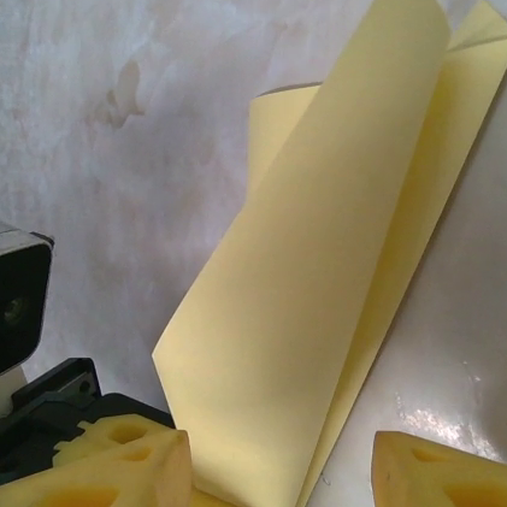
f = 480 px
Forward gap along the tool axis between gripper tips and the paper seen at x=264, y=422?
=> 0.8 in.
